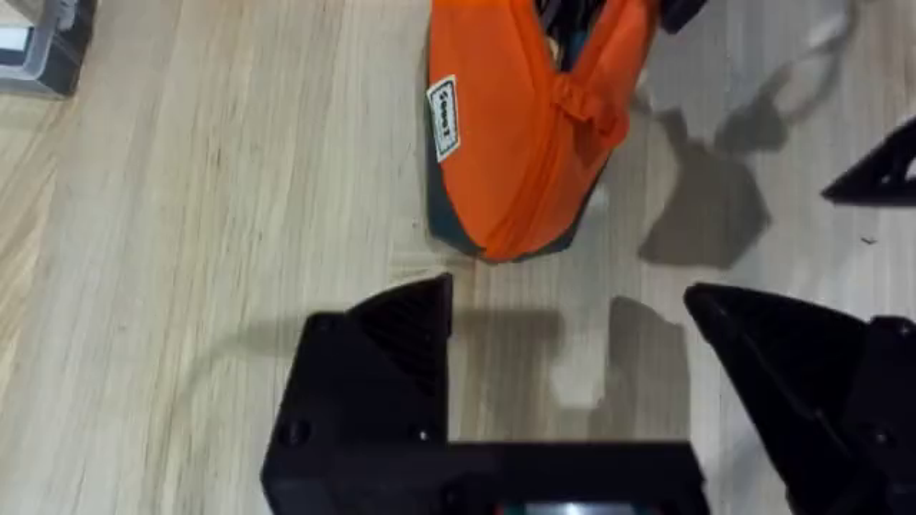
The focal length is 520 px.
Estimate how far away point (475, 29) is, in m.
0.225
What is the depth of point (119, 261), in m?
0.276
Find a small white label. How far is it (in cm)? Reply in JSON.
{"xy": [445, 118], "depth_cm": 25.0}
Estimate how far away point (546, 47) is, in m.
0.201
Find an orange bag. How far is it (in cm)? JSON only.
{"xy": [523, 136], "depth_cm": 20.9}
